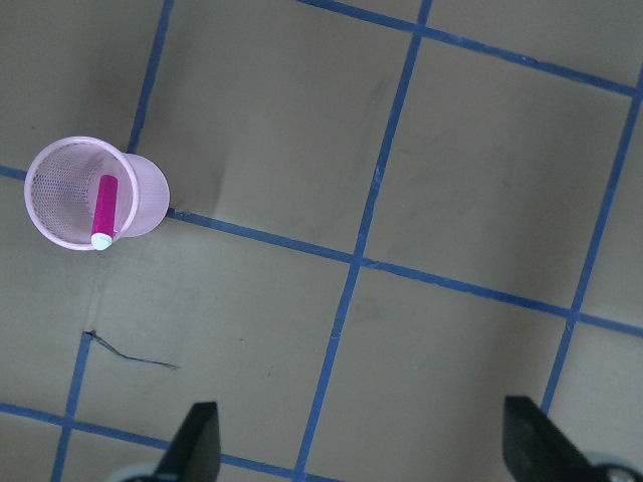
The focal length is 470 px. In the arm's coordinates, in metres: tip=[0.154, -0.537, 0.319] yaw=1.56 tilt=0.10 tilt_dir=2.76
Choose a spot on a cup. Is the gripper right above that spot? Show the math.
Cup: pixel (80, 191)
Spot straight below the gripper: (325, 291)
Error right in the image ≈ -0.234 m
Error up in the image ≈ 0.107 m
Image right, in the arm's axes = (cos(yaw), sin(yaw)) = (cos(1.56), sin(1.56)) = (0.011, 1.000)
Image up, in the arm's axes = (-sin(yaw), cos(yaw)) = (-1.000, 0.011)
Move = error right × image right + error up × image up = -0.234 × (0.011, 1.000) + 0.107 × (-1.000, 0.011) = (-0.110, -0.233) m
New position = tip + move = (0.154, -0.537) + (-0.110, -0.233) = (0.044, -0.770) m
Length of the move = √((-0.110)² + (-0.233)²) = 0.258 m
Lined up (within 0.02 m)? 0.258 ≥ 0.02, so no
